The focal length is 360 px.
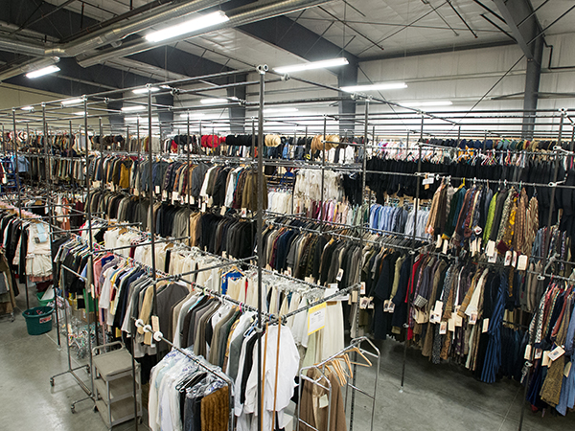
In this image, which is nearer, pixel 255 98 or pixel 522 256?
pixel 522 256

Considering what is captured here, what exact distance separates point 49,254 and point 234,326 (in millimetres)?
4444

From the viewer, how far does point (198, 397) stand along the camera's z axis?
245 centimetres

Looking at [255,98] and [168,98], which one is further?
[168,98]

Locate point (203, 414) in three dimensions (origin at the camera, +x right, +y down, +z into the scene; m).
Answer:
(-0.53, 1.29, 2.41)

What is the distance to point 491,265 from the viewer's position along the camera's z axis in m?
4.03

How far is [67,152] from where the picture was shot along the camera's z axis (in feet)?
36.8

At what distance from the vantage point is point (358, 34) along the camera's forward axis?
10.4 m

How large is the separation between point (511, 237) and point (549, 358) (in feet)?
3.98

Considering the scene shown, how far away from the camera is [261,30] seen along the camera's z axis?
9.04 m

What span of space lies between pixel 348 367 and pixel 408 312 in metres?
1.76

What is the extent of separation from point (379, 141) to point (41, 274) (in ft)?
28.2

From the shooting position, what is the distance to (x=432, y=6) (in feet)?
25.4

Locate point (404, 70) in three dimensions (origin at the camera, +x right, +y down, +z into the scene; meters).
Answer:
(3.87, -4.76, 11.57)

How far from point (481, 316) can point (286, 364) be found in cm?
249

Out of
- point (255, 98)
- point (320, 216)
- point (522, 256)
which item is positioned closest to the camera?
point (522, 256)

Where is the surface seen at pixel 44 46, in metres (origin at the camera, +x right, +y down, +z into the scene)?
(-5.57, -3.91, 8.95)

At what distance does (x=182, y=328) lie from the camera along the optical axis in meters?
2.99

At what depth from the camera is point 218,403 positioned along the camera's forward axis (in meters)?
2.47

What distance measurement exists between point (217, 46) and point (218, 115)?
6755mm

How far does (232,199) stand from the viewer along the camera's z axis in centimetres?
558

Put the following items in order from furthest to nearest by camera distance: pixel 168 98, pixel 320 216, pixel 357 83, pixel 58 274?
pixel 168 98
pixel 357 83
pixel 320 216
pixel 58 274

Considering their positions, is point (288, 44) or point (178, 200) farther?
point (288, 44)
